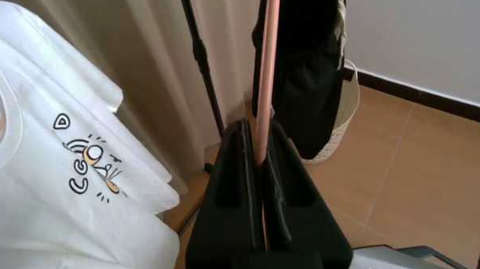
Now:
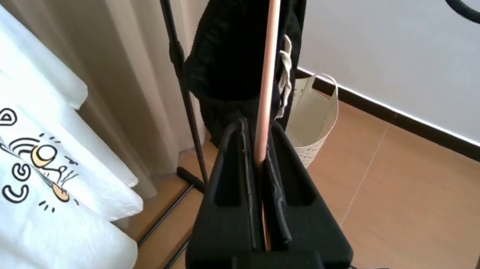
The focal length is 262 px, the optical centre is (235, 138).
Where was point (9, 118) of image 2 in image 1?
[64, 122]
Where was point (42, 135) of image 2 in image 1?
[90, 136]
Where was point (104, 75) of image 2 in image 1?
[134, 79]
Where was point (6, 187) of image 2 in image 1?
[71, 180]
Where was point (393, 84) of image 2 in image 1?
[415, 61]
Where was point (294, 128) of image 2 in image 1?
hidden
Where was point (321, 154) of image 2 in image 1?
[345, 139]
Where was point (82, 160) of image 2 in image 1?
[124, 157]
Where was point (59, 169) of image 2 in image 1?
[105, 167]
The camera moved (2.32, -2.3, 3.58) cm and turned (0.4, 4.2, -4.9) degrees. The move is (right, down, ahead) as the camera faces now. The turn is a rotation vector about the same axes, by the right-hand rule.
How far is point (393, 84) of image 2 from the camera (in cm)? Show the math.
In image 1: (415, 61)
Lens distortion: small
Without the rotation = (415, 61) rotated by (-0.4, -4.2, 4.9) degrees = (393, 81)
Shift in y = 81 - 84 = -3 px, too small to triangulate
Depth by eye ≈ 134.0 cm
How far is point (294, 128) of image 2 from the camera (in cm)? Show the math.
In image 1: hidden, so can't triangulate
Depth by eye ≈ 140.4 cm
